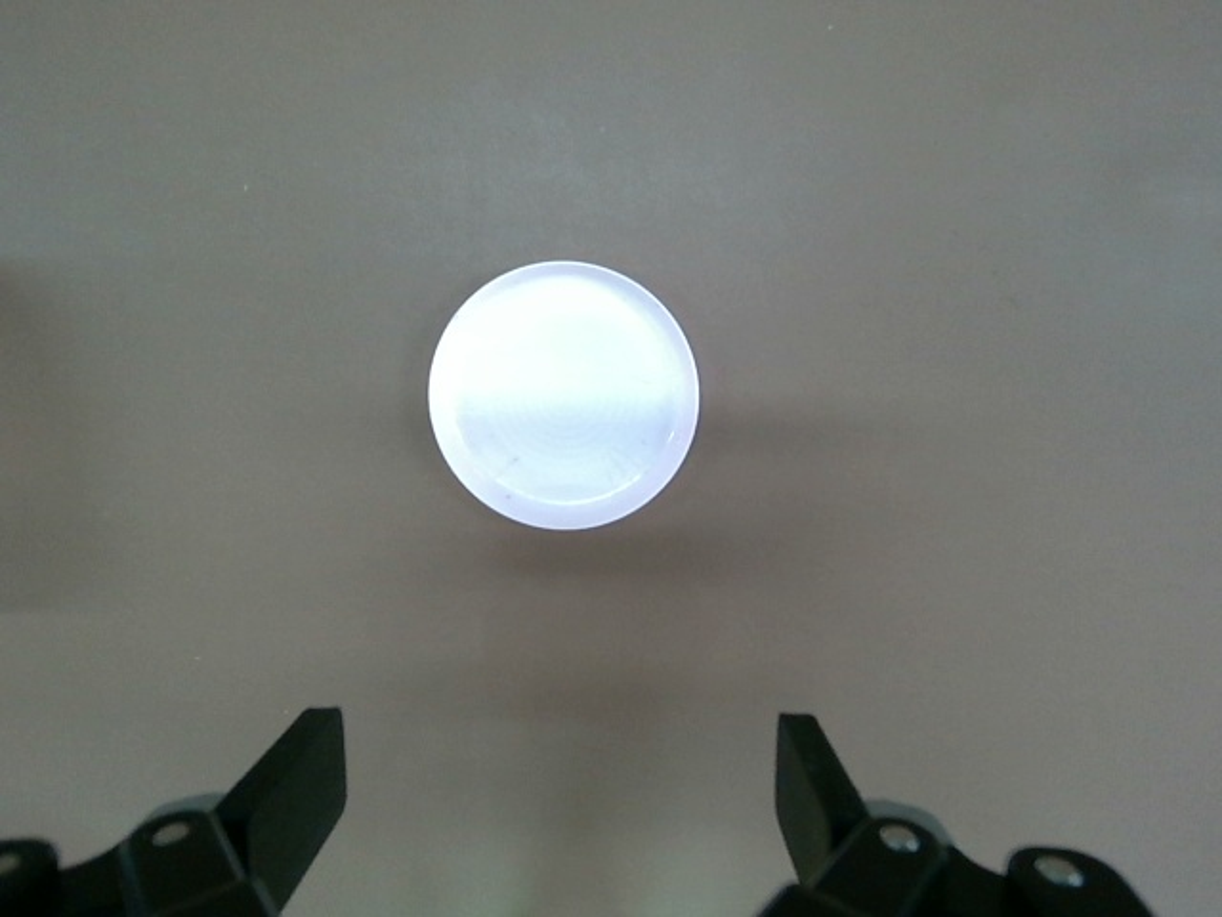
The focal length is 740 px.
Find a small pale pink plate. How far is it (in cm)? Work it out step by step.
Position in the image: (562, 394)
Edges: (428, 396), (699, 396)
Size in pixels = 699 − 428 = 271 px
Physical size ≈ 18.3 cm
Distance = focal length × physical size ÷ size in pixels = 740 × 18.3 ÷ 271 = 50.0 cm
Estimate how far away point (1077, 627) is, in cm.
56.0
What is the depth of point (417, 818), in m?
0.586
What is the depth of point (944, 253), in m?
0.501
